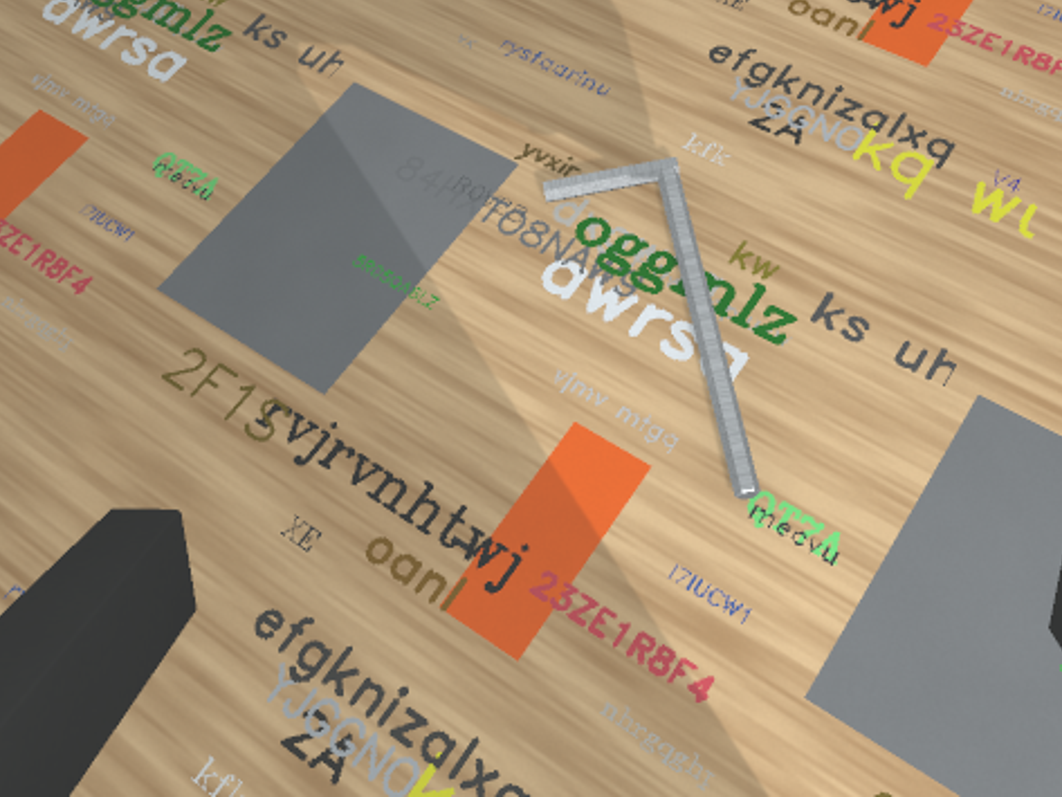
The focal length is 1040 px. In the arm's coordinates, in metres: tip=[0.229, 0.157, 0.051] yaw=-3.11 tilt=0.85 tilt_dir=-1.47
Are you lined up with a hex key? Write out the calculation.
Hex key: pixel (692, 292)
Where the gripper would land if lowered vertically: (656, 717)
Offset right in the image ≈ 0.008 m
Offset up in the image ≈ 0.089 m
Image right, in the arm's axes = (cos(yaw), sin(yaw)) = (cos(-3.11), sin(-3.11)) = (-1.000, -0.032)
Image up, in the arm's axes = (-sin(yaw), cos(yaw)) = (0.032, -1.000)
Move = offset right * image right + offset up * image up = 0.008 * (-1.000, -0.032) + 0.089 * (0.032, -1.000) = (-0.005, -0.089) m
Goal = tip + move = (0.229, 0.157) + (-0.005, -0.089) = (0.224, 0.068) m
Length of the move = sqrt((-0.005)^2 + (-0.089)^2) = 0.089 m
Lined up (within 0.02 m)? 0.089 >= 0.02, so no
